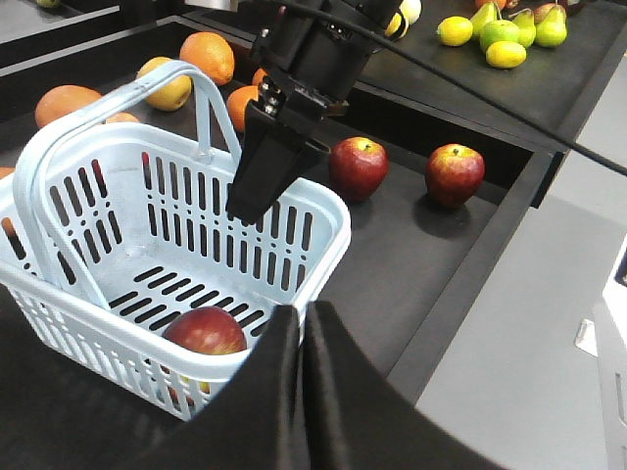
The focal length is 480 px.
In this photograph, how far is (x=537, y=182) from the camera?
60.2 cm

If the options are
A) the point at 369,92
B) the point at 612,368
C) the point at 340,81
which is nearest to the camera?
the point at 340,81

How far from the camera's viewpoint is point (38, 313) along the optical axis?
0.371m

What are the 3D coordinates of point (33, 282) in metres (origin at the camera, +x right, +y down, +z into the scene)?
(-0.187, 0.049, 0.341)

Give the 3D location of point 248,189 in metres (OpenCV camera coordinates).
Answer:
(-0.036, -0.015, 0.331)

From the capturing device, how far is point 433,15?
49.20 inches

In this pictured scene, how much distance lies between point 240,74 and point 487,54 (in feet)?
1.721

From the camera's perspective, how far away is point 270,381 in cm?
8.0

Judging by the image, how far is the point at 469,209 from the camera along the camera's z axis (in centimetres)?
65.7

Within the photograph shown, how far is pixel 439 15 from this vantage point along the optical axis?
1.252 metres

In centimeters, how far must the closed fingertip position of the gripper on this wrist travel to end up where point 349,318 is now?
39.3

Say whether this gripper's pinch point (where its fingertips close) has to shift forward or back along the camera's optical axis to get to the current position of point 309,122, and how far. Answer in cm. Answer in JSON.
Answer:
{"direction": "forward", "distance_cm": 16.6}

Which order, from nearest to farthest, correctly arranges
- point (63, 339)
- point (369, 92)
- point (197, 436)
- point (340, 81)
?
1. point (197, 436)
2. point (340, 81)
3. point (63, 339)
4. point (369, 92)

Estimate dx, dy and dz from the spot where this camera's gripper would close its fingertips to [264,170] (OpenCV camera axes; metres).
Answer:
(-0.024, -0.057, 0.194)

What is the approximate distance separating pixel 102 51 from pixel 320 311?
840 millimetres

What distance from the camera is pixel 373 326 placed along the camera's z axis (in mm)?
498

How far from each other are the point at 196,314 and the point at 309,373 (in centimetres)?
31.8

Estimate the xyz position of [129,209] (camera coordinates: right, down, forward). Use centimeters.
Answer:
(-18.2, -0.3, 51.7)

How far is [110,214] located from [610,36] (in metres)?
1.253

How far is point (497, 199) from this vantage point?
2.224 ft

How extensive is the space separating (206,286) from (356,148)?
25.2cm

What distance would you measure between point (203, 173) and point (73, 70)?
1.530 feet

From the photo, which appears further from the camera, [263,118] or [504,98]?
[504,98]

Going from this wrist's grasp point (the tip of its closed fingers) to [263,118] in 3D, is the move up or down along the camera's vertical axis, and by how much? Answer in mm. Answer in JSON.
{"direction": "up", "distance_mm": 89}

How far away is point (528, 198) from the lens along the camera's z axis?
22.59 inches

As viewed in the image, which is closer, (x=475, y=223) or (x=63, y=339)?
(x=63, y=339)
